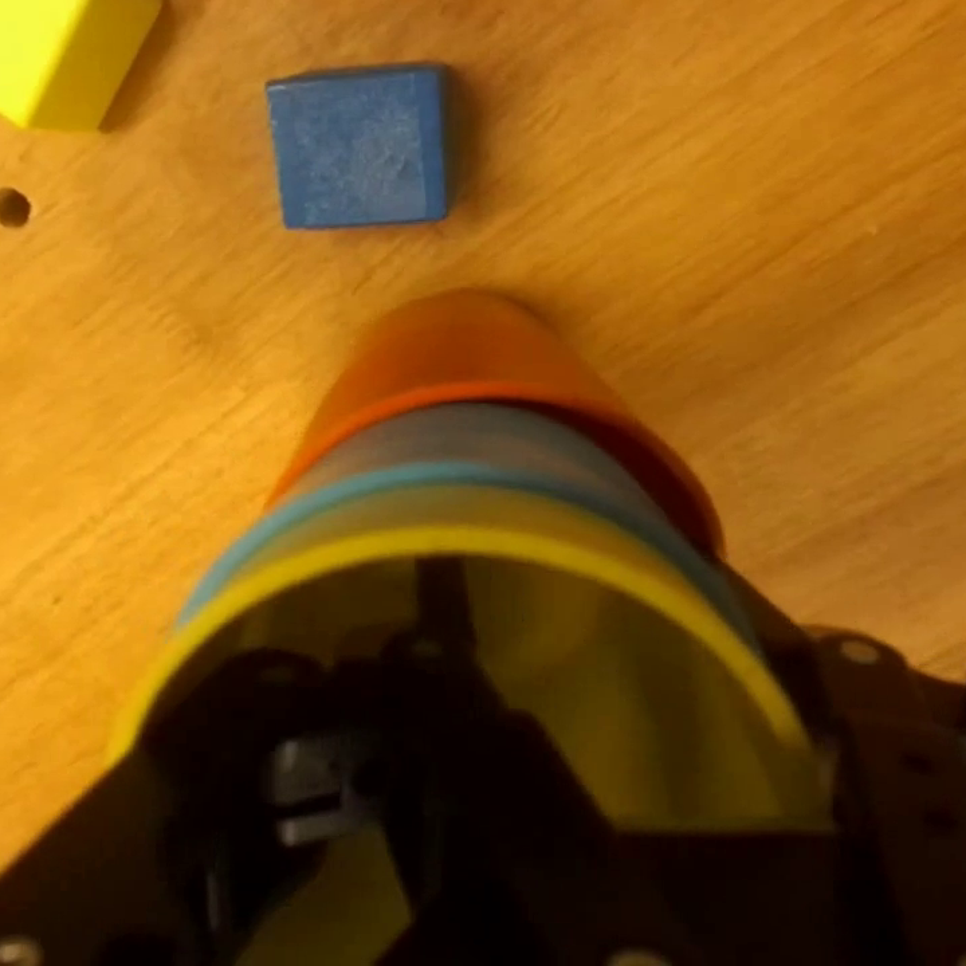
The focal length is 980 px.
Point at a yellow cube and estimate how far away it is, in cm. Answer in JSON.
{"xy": [42, 55], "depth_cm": 19.4}
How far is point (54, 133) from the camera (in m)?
0.230
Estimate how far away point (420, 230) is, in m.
0.228
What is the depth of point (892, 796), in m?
0.091
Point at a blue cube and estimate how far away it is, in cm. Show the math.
Location: (361, 146)
Opposite edges: (274, 153), (446, 141)
Size in the image = sqrt((446 - 274)^2 + (153 - 141)^2) = 172 px
Physical size ≈ 3.5 cm
Depth = focal length * physical size / size in the image = 980 * 3.5 / 172 = 19.9 cm
